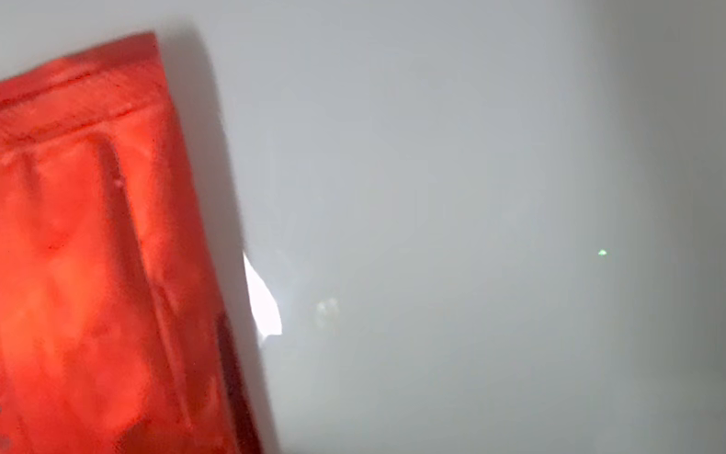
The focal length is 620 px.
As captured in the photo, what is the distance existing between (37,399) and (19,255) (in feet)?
0.074

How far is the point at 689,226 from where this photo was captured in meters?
0.106

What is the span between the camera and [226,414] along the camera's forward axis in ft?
0.333

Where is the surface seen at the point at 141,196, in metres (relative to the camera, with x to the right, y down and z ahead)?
(-0.036, -0.005, 0.095)

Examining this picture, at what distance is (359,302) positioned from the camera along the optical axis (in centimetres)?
10.6

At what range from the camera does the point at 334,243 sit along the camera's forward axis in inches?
4.11

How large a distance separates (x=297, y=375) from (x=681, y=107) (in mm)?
72

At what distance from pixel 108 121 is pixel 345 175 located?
0.039 m

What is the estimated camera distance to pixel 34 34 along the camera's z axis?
0.310 ft

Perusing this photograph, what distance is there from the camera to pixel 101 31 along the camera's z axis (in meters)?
0.096

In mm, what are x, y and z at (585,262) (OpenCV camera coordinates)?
(33, 5, 106)

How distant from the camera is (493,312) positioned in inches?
4.21

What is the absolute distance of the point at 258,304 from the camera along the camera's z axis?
0.107 m

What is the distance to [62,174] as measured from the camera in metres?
0.093

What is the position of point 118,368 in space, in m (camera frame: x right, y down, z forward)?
(-0.041, 0.021, 0.097)
